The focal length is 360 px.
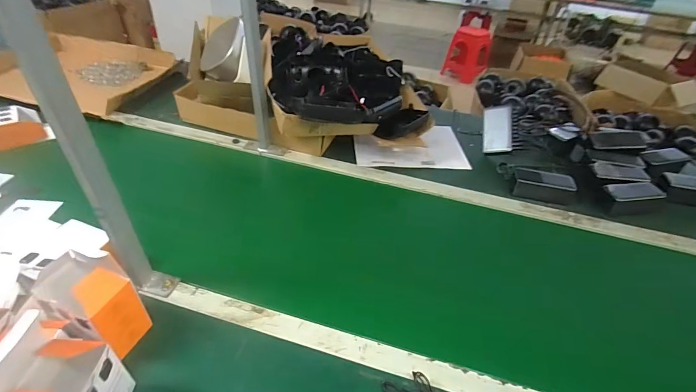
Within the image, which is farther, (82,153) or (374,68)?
(374,68)

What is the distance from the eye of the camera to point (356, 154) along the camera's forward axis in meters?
0.938

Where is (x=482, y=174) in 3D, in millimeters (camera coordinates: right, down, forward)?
(337, -53, 904)

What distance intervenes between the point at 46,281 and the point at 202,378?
0.231 m

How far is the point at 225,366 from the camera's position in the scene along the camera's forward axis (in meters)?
0.506

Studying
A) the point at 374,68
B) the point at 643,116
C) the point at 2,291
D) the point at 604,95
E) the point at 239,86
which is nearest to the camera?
the point at 2,291

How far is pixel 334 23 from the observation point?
250.0cm

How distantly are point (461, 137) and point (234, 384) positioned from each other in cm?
82.3

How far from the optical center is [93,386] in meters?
0.385

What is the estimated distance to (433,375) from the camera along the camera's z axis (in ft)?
1.684

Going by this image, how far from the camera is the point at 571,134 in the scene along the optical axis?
98.9 cm

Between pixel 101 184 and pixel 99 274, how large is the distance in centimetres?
11.6

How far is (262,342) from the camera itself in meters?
0.535

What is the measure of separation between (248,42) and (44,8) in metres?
2.240

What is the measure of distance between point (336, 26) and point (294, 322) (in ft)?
7.694

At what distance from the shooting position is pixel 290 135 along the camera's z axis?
82.2 cm

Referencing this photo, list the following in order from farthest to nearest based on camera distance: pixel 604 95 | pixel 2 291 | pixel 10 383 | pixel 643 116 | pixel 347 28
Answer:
pixel 347 28 > pixel 604 95 > pixel 643 116 > pixel 2 291 > pixel 10 383

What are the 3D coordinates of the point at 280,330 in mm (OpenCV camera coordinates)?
(-103, 205, 550)

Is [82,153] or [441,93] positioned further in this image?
[441,93]

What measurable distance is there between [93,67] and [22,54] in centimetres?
95.6

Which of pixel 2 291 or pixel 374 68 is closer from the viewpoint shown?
pixel 2 291

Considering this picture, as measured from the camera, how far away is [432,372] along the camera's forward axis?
1.697 ft

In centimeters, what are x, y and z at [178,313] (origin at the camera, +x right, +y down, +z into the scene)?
(-26.0, 18.0, 55.5)
